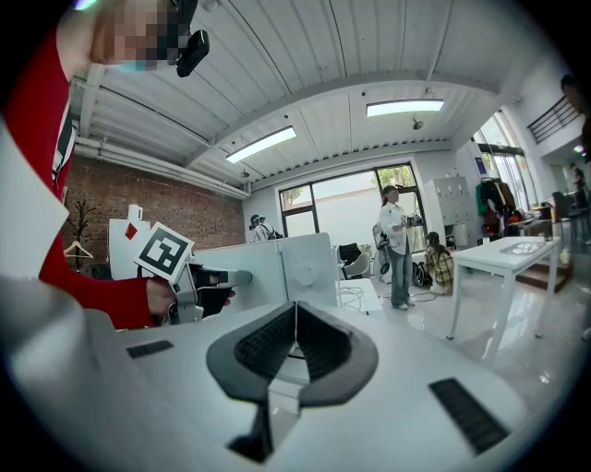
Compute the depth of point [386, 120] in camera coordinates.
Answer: 68.6 inches
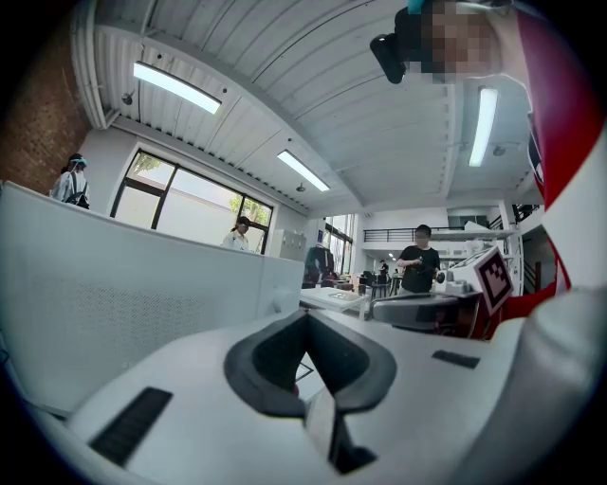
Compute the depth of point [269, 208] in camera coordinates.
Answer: 152.8 inches
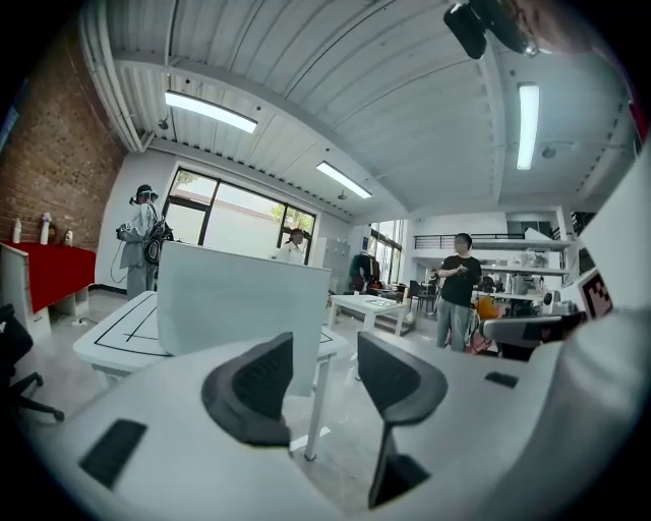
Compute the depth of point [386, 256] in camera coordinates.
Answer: 194.2 inches
